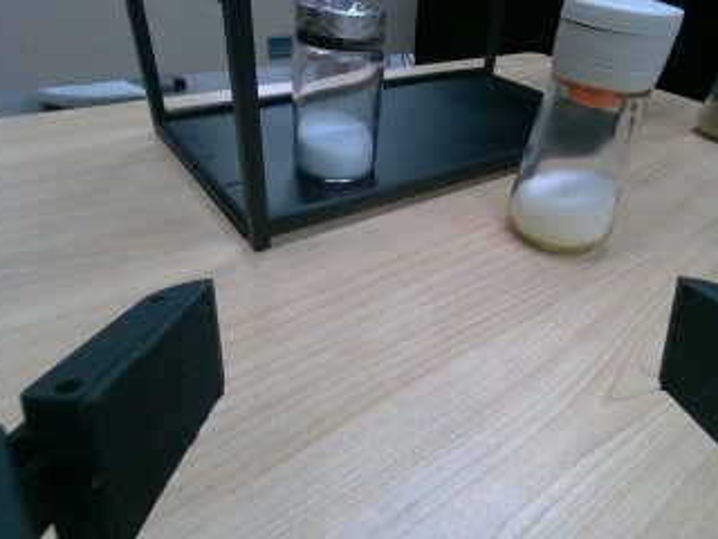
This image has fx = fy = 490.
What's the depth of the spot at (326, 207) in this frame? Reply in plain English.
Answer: Somewhere near 30.3 centimetres.
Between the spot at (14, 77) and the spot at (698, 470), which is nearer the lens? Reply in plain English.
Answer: It looks like the spot at (698, 470) is nearer.
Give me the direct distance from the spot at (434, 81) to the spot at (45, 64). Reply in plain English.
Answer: Around 122.0 centimetres, point to point.
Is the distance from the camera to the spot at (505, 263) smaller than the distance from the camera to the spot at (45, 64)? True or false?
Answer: true
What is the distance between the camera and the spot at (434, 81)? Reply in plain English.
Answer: Roughly 54.5 centimetres.
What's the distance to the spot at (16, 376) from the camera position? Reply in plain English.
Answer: Its depth is about 20.6 centimetres.
